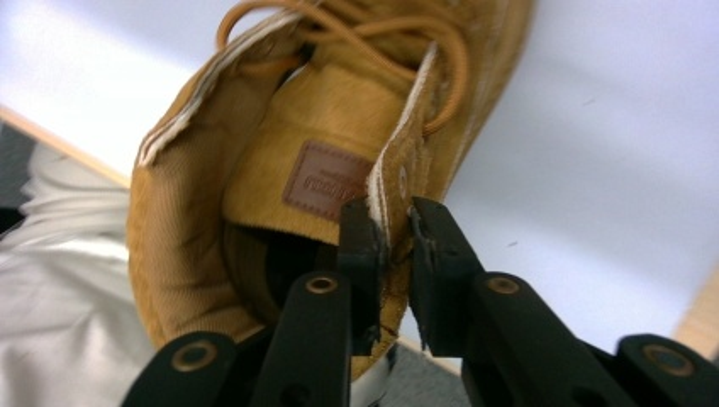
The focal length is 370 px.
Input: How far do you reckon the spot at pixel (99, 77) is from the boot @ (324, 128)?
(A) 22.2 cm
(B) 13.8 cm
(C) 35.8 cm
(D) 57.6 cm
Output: (A)
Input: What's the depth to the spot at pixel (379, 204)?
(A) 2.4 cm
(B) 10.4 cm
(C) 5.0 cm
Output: (B)
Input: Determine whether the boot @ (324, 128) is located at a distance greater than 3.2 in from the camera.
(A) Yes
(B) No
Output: (A)
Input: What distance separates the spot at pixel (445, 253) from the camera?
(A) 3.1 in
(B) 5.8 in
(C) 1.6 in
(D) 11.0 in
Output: (A)
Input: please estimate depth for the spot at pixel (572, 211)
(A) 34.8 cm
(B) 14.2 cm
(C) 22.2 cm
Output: (C)
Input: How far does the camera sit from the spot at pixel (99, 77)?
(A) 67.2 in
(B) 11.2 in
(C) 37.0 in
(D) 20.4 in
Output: (B)
